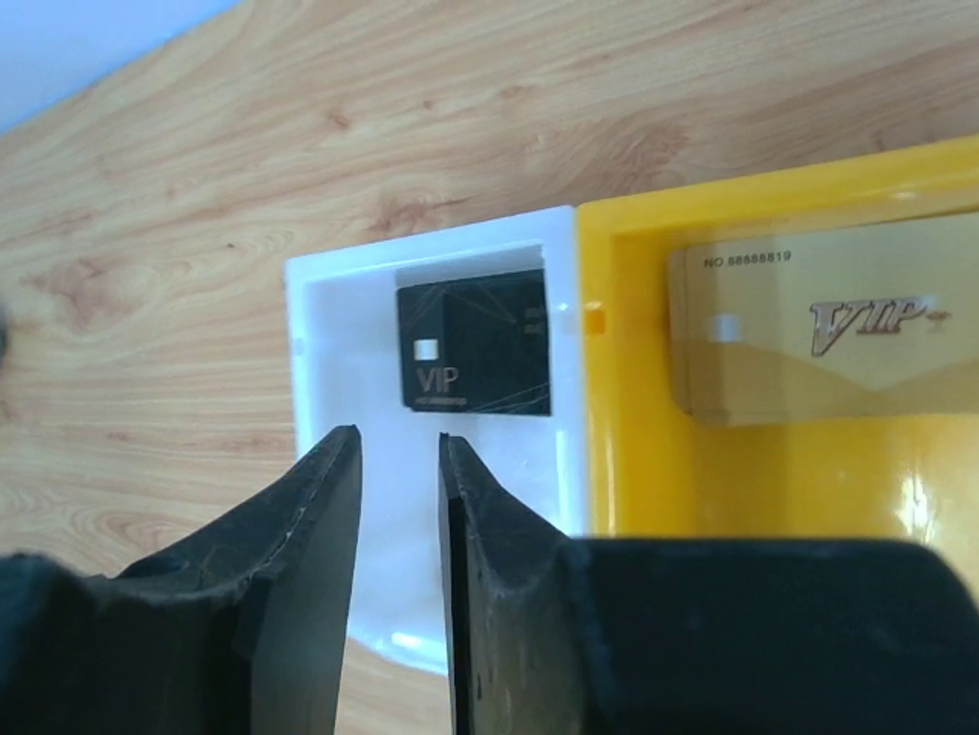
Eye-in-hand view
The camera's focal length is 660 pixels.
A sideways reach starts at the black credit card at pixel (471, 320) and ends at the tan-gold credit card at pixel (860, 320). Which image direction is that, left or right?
Right.

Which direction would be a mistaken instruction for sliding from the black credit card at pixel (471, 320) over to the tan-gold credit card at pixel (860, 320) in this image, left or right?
Left.

